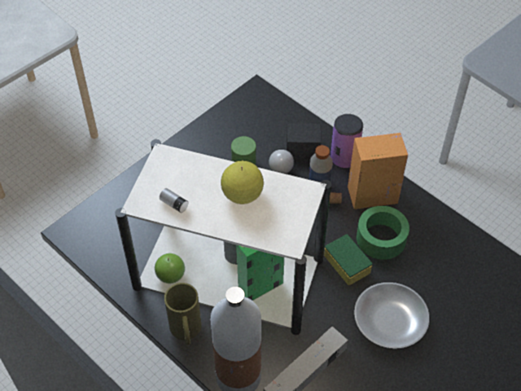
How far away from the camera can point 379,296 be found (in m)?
1.738

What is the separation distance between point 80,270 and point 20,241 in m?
0.931

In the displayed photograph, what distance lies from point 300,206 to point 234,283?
0.288 meters

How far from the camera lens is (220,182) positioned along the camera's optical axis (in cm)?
159.6

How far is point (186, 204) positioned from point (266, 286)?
0.285 m

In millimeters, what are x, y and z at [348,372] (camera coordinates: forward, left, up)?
(1647, -171, -347)

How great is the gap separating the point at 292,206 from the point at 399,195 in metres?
0.398

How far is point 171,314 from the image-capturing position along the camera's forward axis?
1.617 metres

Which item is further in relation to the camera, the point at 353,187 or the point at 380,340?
the point at 353,187

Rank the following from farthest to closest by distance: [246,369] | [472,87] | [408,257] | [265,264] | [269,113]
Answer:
[472,87] > [269,113] > [408,257] > [265,264] > [246,369]

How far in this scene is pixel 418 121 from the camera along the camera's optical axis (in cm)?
295.8

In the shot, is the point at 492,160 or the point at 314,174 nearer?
the point at 314,174

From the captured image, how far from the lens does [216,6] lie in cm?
333.0

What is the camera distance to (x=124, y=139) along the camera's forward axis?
290.7 centimetres

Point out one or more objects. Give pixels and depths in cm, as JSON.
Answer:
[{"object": "mug", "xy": [184, 319], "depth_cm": 160.6}, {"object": "bowl", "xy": [391, 315], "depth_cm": 171.9}]

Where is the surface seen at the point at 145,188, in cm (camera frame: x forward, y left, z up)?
(158.6, 21.7, 1.3)

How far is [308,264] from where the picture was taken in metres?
1.789

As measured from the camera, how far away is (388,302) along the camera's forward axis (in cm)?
173.7
